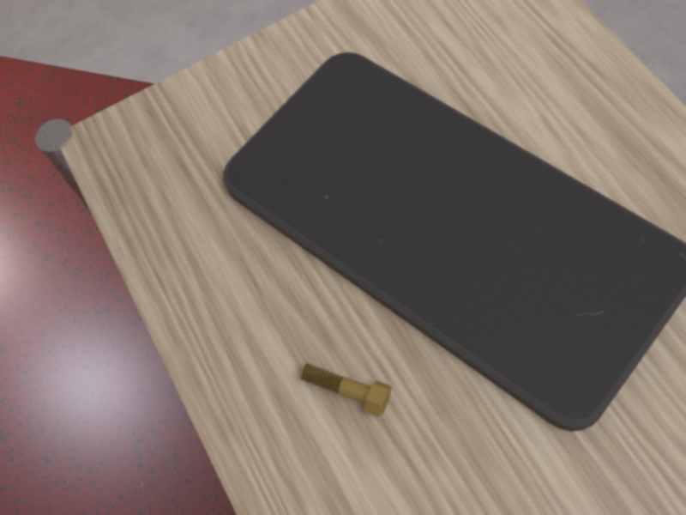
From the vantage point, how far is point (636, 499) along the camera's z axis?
0.790 ft

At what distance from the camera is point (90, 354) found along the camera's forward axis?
70.7cm

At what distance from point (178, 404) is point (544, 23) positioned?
1.528ft

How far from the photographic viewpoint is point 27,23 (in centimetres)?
209.8

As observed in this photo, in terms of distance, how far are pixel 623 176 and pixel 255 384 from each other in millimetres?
143

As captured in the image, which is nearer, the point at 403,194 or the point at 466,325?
the point at 466,325

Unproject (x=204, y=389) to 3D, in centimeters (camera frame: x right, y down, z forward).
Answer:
(-4.5, 4.3, 27.0)

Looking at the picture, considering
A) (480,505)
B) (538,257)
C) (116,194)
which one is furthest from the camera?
(116,194)

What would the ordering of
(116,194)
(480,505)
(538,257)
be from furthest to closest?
1. (116,194)
2. (538,257)
3. (480,505)

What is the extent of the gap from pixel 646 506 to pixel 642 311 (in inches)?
2.27

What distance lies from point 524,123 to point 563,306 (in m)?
0.08

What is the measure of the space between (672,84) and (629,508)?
1.75 metres

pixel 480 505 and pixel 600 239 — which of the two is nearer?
pixel 480 505

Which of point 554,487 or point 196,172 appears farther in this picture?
point 196,172

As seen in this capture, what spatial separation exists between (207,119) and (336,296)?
90mm

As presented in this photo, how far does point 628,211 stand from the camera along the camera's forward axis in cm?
27.2

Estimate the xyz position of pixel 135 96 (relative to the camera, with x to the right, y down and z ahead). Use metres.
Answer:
(-0.081, -0.063, 0.326)

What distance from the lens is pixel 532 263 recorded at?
0.878 feet

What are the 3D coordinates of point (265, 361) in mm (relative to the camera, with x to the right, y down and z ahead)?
(-25, 34, 272)

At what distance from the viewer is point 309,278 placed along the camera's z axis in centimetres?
28.3

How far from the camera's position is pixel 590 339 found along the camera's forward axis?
0.25 meters

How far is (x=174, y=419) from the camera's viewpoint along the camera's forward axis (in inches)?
26.53

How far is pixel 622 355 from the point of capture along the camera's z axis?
0.824 feet
